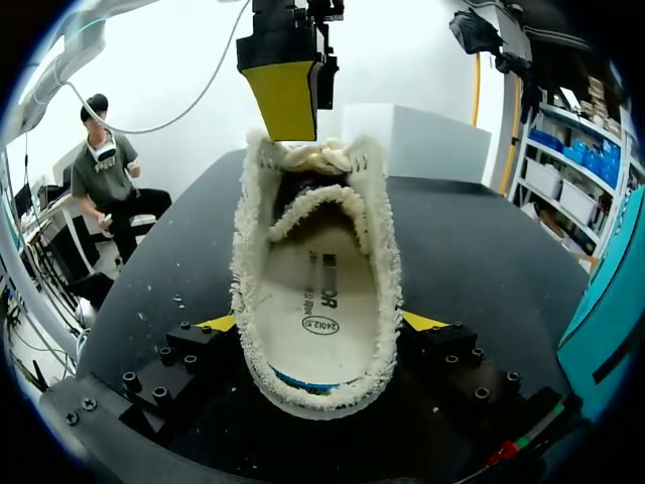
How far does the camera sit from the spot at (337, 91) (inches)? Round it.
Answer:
50 inches
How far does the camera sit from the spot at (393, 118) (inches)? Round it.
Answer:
13 inches
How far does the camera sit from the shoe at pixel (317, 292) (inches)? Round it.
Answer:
4 inches
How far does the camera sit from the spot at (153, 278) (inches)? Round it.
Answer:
6 inches
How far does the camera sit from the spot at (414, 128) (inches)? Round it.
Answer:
13 inches
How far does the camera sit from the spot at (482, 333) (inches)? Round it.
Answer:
4 inches
